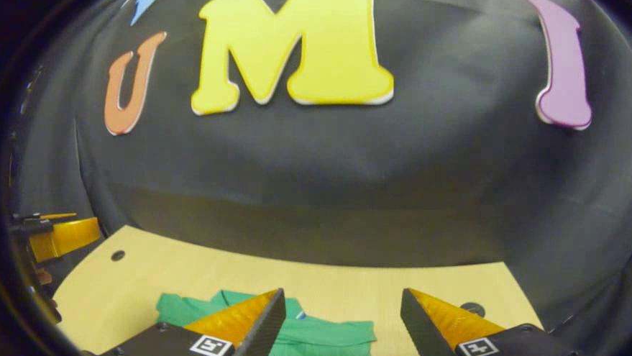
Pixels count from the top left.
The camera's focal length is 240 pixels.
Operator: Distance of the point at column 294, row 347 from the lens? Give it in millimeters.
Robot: Around 251 mm
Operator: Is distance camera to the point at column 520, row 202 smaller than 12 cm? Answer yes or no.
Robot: No
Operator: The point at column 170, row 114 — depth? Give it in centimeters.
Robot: Around 37 cm
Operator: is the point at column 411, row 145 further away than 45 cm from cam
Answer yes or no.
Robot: No
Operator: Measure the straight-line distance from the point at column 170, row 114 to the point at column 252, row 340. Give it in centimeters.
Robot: Around 45 cm
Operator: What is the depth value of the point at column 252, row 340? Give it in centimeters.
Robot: Around 8 cm
